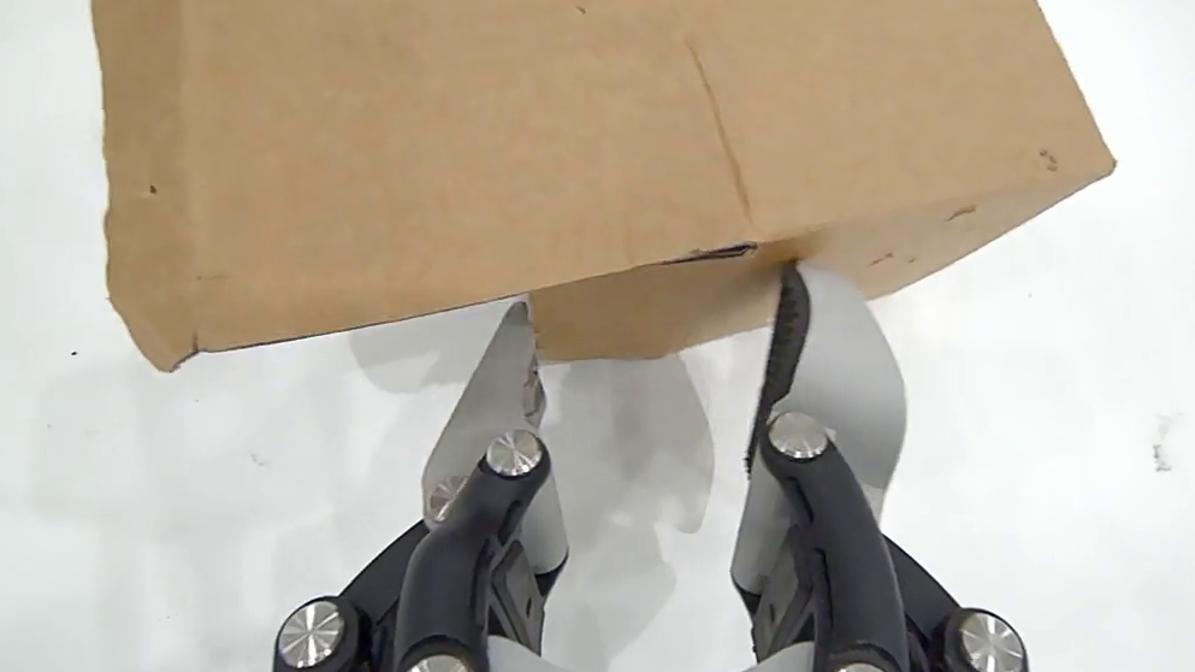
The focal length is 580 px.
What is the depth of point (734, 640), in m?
0.150
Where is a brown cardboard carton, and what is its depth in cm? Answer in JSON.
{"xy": [615, 89], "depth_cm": 9.3}
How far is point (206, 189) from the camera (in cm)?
8.0
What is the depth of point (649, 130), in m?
0.092
